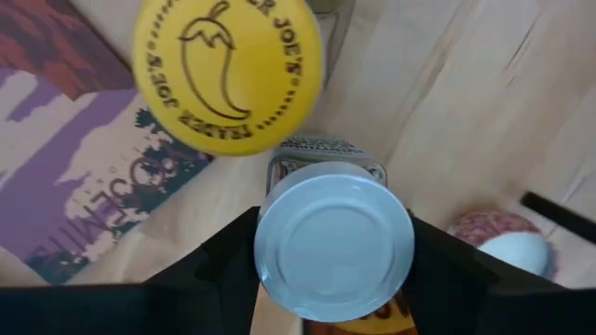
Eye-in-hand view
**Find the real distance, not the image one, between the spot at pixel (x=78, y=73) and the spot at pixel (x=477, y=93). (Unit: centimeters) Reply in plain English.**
Best guess: 23.4 centimetres.

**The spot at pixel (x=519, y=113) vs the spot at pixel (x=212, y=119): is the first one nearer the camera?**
No.

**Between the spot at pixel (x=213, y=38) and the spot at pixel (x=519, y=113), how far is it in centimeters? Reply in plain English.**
That's roughly 19.4 centimetres.

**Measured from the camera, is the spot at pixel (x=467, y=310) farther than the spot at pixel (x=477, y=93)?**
No.

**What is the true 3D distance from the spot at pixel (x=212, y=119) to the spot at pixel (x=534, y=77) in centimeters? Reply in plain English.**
Roughly 19.6 centimetres in a straight line.

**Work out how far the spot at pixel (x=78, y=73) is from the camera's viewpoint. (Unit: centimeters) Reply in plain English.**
Estimated at 17.0 centimetres.

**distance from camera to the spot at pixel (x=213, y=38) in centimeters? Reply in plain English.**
Maybe 7.2 centimetres.

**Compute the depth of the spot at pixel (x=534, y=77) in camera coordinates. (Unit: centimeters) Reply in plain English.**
Roughly 17.9 centimetres.

